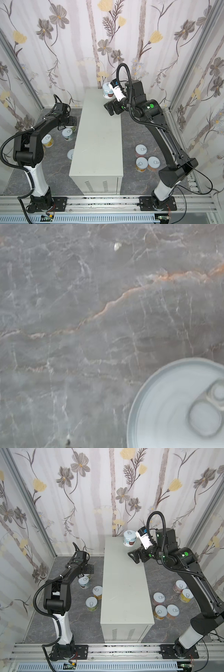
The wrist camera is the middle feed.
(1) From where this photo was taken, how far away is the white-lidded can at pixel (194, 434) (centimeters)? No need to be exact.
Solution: 12 cm
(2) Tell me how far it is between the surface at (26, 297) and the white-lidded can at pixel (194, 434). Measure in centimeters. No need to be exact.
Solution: 19 cm
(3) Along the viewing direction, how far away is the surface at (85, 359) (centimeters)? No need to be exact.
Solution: 22 cm
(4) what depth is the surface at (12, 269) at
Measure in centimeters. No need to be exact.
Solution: 25 cm
